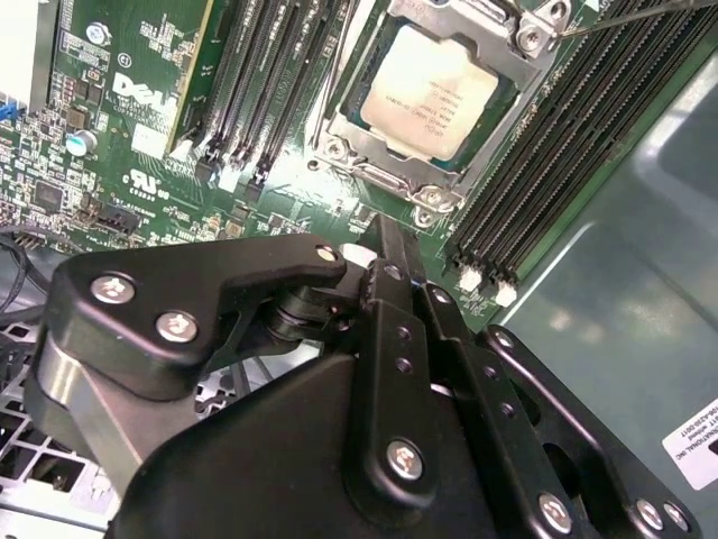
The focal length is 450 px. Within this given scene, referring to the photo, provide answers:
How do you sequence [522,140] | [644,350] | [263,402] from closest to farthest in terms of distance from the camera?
1. [263,402]
2. [644,350]
3. [522,140]

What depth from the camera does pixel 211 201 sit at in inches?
8.05

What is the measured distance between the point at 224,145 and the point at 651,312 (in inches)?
6.88

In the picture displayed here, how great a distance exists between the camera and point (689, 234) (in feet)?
0.505

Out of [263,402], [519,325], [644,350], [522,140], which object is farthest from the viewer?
[519,325]

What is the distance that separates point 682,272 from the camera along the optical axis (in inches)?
5.95

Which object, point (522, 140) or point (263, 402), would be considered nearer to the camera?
point (263, 402)

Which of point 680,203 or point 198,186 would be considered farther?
point 198,186

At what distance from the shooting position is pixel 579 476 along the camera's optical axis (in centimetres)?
9.4

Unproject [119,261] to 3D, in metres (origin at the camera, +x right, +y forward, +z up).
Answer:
(-0.040, 0.075, 0.001)

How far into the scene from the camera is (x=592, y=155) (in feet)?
0.623

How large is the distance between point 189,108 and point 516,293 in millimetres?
175

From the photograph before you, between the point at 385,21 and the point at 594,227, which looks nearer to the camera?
the point at 385,21

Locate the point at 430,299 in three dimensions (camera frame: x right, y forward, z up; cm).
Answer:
(2.1, 12.9, -0.9)

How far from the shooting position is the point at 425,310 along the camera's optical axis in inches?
4.82

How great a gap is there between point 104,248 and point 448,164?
170mm

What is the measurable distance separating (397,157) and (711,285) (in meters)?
0.119

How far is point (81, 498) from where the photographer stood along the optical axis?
198mm

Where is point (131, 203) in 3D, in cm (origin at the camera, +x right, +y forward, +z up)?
(-10.5, 20.5, 2.9)

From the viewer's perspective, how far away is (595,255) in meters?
0.192

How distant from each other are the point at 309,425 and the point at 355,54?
147 mm

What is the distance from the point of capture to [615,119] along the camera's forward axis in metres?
0.183
